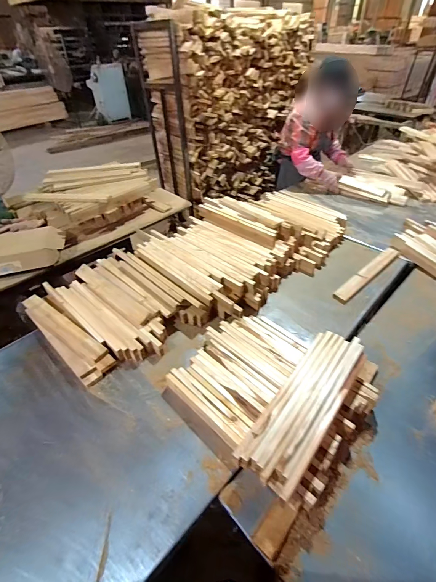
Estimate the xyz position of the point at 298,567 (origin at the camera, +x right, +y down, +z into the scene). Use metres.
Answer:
(0.177, 0.606, 0.646)

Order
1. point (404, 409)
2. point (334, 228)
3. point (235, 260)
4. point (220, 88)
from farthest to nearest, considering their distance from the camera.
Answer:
point (220, 88) > point (334, 228) > point (235, 260) > point (404, 409)

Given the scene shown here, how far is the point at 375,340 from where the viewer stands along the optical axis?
1.112 m

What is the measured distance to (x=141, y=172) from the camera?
179.6cm

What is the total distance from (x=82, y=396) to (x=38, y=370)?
210mm

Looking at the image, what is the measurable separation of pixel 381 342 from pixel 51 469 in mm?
1150

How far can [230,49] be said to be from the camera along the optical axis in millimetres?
2034

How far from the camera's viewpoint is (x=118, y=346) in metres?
1.029

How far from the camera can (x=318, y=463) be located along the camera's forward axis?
28.76 inches

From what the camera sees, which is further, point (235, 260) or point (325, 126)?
point (325, 126)

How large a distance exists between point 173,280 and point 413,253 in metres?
1.120

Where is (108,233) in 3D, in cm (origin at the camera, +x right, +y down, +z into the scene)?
(-61.3, -31.8, 164.2)

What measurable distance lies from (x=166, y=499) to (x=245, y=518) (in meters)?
0.200

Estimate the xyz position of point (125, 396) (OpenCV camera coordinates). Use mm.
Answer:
(-300, 343, 961)

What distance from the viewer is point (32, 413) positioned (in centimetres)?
91.3

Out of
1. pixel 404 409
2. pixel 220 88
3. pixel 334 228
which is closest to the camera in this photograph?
pixel 404 409

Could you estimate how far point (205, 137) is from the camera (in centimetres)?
225.0

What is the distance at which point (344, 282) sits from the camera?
128.8cm

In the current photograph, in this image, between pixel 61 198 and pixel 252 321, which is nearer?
pixel 252 321

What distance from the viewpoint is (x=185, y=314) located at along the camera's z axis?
1147mm

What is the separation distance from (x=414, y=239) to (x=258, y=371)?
107.2cm

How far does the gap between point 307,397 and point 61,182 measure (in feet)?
5.566
